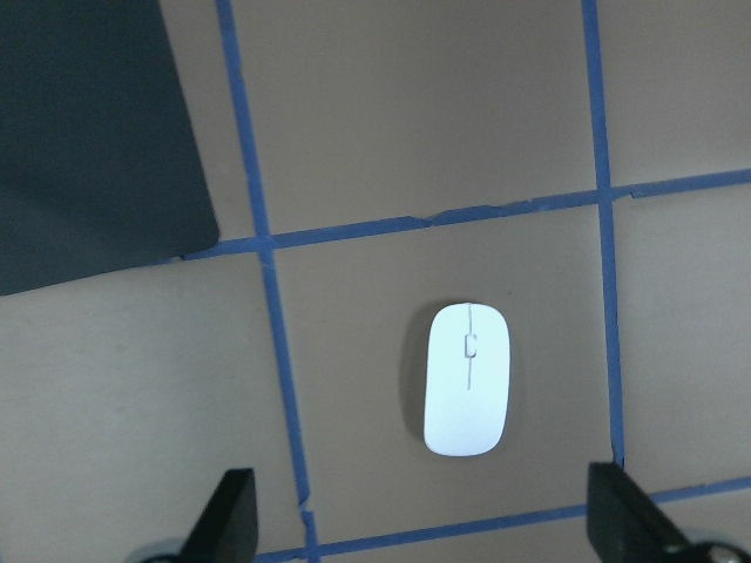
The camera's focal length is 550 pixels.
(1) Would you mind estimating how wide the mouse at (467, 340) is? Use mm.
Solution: 58 mm, roughly.
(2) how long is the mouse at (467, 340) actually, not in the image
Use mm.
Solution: 114 mm, roughly.
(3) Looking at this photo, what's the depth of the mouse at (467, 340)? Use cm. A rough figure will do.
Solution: Estimated at 37 cm.
